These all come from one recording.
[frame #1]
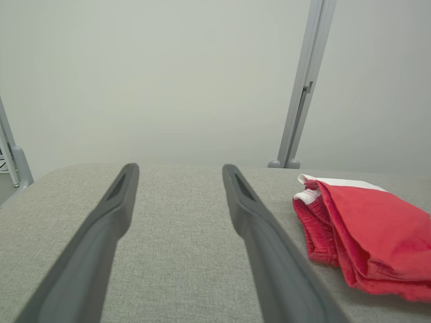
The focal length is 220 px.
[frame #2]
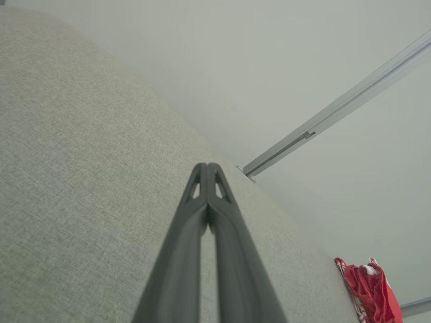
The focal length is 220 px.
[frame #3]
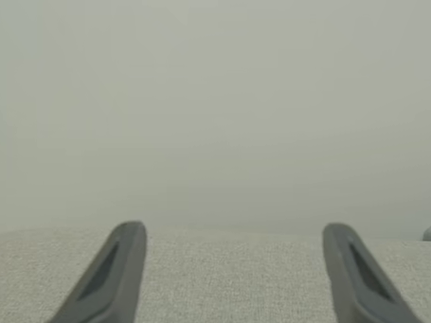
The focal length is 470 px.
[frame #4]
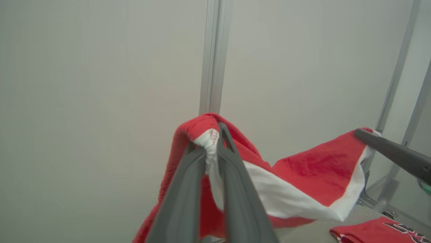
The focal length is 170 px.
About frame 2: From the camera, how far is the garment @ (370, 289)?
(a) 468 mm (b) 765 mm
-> a
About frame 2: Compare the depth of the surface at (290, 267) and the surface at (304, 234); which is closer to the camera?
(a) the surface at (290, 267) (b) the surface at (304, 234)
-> a
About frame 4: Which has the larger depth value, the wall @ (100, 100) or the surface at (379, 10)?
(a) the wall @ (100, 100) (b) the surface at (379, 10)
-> b
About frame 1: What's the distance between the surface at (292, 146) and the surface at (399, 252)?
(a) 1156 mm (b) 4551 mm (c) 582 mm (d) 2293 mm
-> c
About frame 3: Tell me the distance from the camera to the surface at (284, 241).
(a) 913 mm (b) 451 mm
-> b
